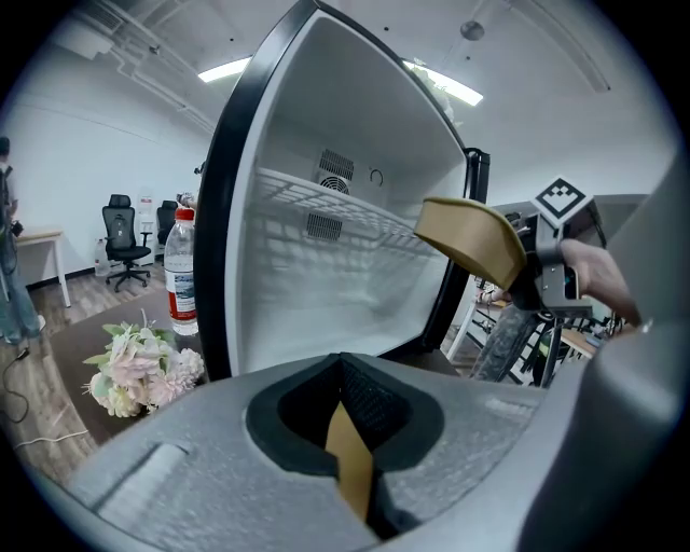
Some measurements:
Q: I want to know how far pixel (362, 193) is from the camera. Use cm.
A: 39 cm
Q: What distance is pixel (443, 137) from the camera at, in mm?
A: 226 mm
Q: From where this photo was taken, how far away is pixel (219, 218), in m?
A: 0.09 m
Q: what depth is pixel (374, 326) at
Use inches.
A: 13 in
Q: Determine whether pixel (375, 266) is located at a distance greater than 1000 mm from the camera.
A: No
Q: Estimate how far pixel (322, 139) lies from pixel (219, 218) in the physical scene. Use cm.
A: 33 cm
